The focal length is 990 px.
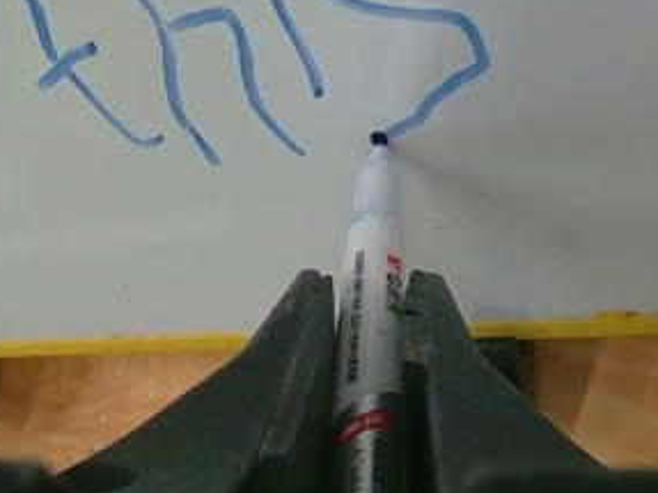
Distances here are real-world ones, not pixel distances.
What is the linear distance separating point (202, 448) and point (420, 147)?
113 millimetres

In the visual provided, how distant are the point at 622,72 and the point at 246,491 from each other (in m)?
0.118

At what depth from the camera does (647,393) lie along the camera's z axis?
0.236 metres

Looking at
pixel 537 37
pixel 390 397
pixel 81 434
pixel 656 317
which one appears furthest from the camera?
pixel 81 434

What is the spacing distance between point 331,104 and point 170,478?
0.387ft

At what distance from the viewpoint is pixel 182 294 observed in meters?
0.234

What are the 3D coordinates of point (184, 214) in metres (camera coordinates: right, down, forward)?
(-0.030, -0.007, 0.215)

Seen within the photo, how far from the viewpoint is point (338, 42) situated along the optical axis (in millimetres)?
175

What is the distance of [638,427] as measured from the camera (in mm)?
235

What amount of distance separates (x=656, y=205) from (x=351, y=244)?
0.067 m

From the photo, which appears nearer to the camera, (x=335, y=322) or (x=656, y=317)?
(x=335, y=322)

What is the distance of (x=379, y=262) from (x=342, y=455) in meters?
0.044

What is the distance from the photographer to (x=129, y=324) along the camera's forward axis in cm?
24.6

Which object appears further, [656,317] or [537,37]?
[656,317]

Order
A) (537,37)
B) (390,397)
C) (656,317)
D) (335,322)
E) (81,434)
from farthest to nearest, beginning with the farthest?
(81,434), (656,317), (537,37), (335,322), (390,397)

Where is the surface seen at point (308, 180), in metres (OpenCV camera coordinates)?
(-0.004, -0.014, 0.200)

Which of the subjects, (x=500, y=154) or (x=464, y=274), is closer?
(x=500, y=154)

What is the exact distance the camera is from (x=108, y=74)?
19.3 centimetres

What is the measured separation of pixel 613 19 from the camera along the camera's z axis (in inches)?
6.24

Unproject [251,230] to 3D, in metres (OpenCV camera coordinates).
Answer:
(-0.016, -0.004, 0.214)

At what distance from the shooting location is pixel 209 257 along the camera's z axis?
8.80 inches

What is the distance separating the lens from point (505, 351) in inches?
9.27

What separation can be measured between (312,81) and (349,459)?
96 mm
